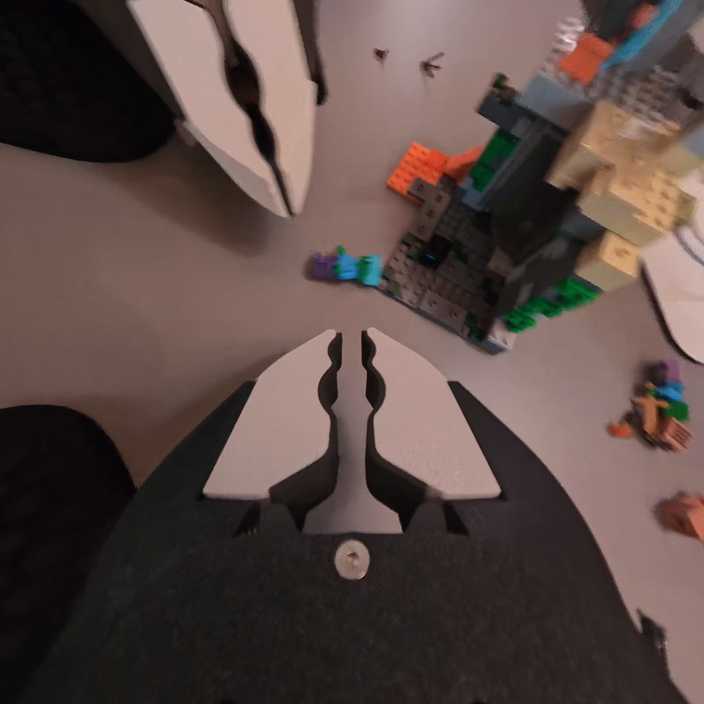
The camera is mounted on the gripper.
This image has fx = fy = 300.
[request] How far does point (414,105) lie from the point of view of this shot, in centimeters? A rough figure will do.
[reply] 25 centimetres
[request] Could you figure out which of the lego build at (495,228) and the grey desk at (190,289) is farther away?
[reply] the lego build
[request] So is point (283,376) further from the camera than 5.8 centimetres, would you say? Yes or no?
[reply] yes
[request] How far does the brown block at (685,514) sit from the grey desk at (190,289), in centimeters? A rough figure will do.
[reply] 33 centimetres
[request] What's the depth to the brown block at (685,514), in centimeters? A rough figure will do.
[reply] 18 centimetres
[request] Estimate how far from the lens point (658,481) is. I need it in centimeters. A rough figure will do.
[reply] 20 centimetres
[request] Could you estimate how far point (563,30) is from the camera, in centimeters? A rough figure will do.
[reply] 14 centimetres
